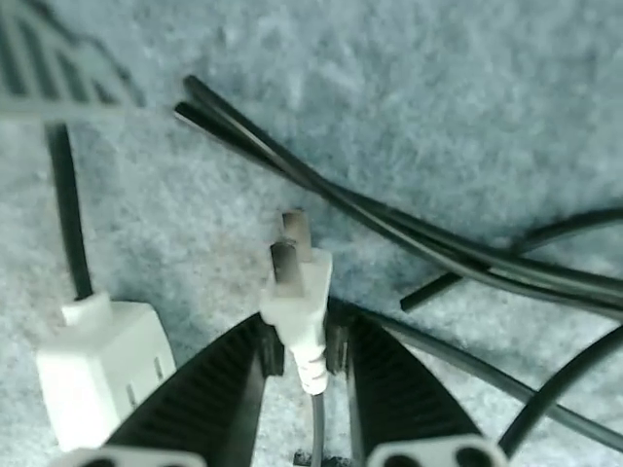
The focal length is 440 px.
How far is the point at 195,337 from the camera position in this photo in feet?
0.414

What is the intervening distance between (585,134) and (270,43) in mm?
60

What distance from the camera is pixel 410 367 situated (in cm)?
9.9

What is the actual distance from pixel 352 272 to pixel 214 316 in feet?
0.138

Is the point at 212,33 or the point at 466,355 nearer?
the point at 212,33

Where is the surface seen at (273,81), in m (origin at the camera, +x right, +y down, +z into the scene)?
(-0.010, -0.030, 0.085)

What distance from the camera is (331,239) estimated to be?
10.2 centimetres

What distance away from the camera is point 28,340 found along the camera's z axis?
0.457ft

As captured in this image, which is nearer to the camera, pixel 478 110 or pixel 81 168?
pixel 478 110

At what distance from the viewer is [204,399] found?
9.1 centimetres

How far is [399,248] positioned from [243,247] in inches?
1.48

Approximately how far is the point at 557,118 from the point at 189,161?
74 mm

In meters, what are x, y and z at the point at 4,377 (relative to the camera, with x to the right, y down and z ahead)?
(-0.110, 0.049, 0.151)

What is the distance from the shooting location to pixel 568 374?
101 mm

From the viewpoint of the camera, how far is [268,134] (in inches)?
3.48

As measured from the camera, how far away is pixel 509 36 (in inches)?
2.92

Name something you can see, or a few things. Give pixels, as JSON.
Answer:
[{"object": "white two-prong plug", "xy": [291, 291]}, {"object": "white outlet socket", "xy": [102, 368]}]
